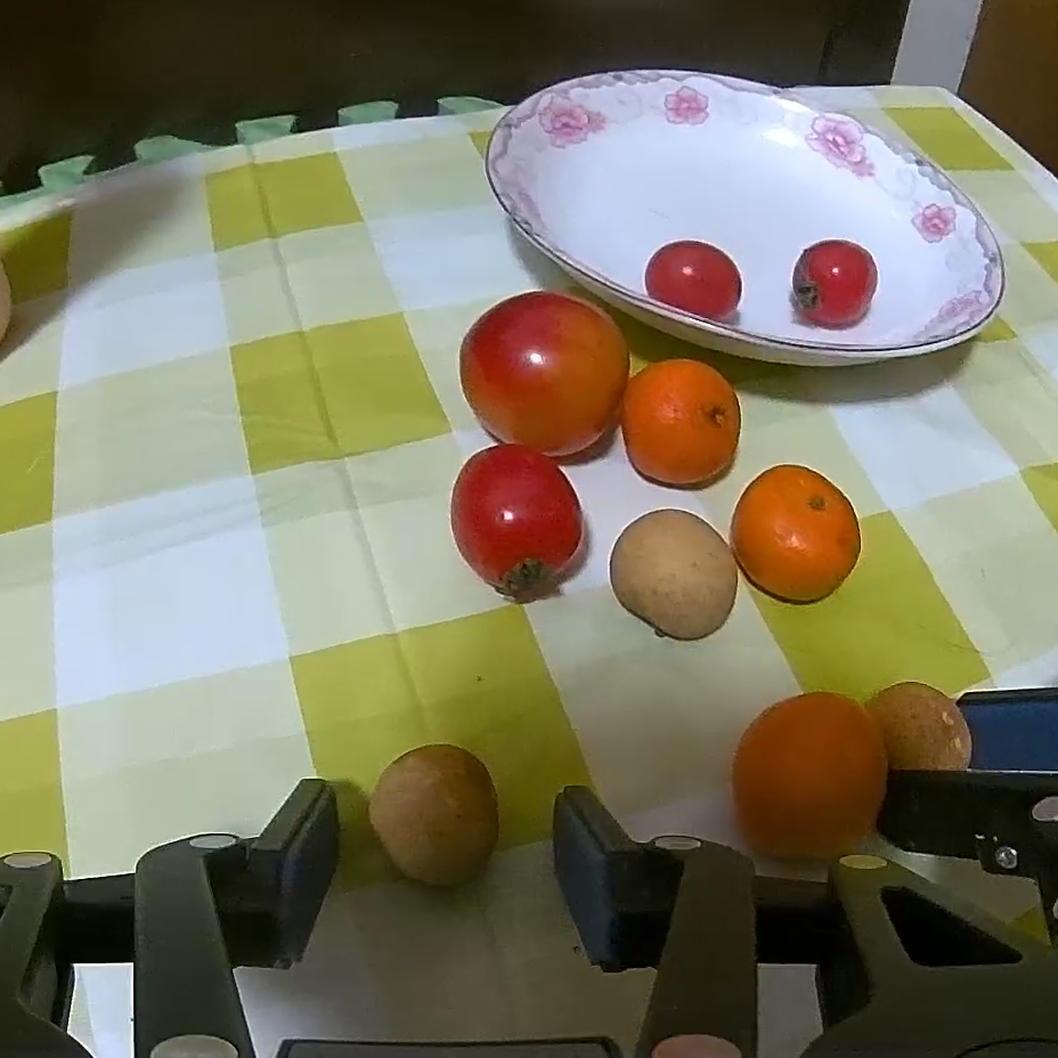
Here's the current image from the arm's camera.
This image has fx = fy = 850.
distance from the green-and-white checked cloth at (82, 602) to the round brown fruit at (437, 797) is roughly eleven centimetres
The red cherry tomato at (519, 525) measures three centimetres across.
